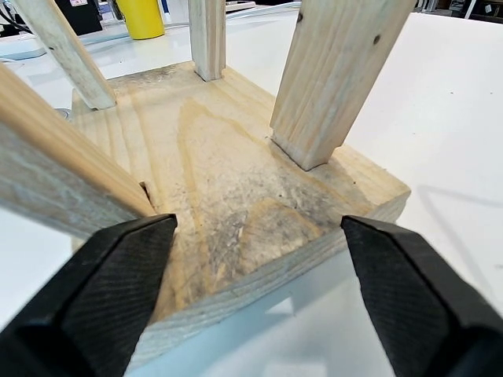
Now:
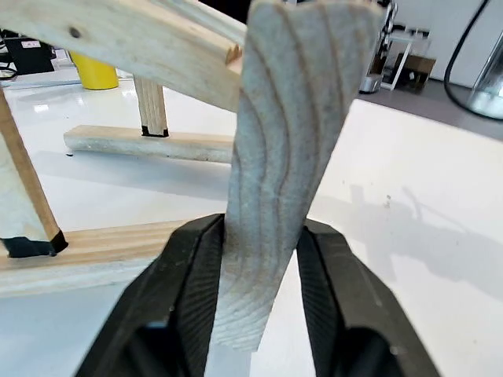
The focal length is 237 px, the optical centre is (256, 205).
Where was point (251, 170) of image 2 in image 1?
moved
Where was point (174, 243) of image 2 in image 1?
on the gripper
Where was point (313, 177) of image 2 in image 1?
moved
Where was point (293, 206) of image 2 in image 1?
moved
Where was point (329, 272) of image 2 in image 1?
on the gripper
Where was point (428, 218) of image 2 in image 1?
out of view
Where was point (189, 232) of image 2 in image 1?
on the gripper
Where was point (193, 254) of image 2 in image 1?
on the gripper
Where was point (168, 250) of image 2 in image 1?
on the gripper
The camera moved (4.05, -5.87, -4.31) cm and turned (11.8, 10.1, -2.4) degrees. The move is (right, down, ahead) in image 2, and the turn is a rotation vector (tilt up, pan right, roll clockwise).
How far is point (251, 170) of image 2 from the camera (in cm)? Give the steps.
Match in image 1: it moved, so can't triangulate
Estimated depth ≈ 7.3 cm
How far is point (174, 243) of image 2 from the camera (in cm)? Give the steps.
Match in image 1: it moves with the camera, so can't triangulate
Estimated depth ≈ 7.0 cm
